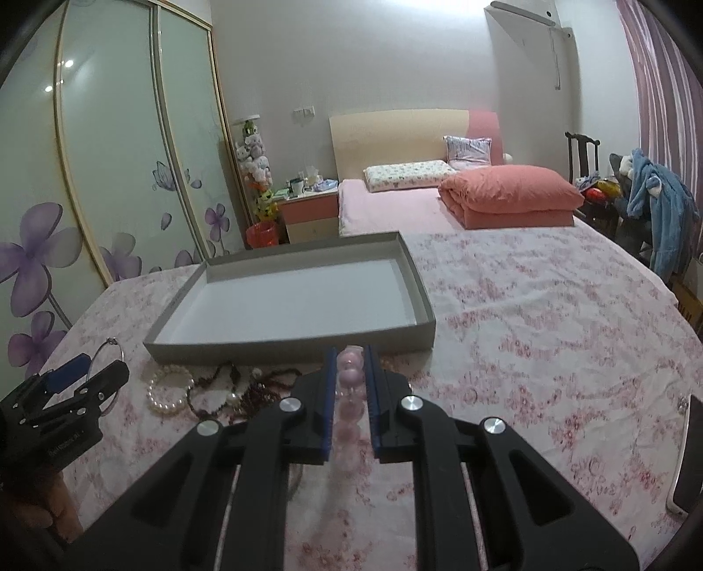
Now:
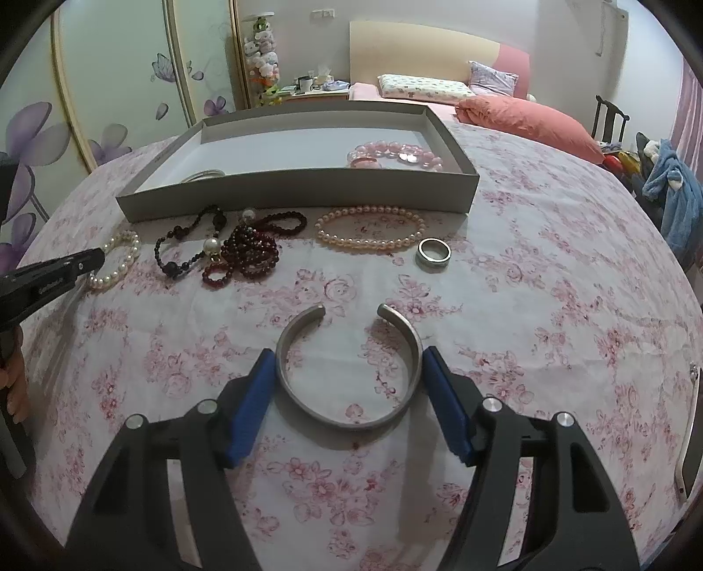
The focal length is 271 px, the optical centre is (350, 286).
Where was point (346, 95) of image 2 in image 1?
[336, 194]
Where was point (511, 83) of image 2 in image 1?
[486, 147]
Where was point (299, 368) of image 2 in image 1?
[304, 488]
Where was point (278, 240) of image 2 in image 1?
[282, 394]
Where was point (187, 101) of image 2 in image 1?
[189, 210]
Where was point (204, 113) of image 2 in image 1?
[206, 221]
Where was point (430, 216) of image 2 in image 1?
[399, 359]
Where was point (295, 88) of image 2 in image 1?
[288, 191]
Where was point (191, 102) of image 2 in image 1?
[193, 212]
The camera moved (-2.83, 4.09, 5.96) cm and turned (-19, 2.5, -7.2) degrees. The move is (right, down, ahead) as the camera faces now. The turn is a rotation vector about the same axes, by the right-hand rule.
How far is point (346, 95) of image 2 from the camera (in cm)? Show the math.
Same point in image 1: (336, 194)
Lens distortion: too large to triangulate
Depth ≈ 151.8 cm
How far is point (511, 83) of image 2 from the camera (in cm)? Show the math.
Same point in image 1: (486, 147)
Lens distortion: too large to triangulate
Depth ≈ 138.2 cm
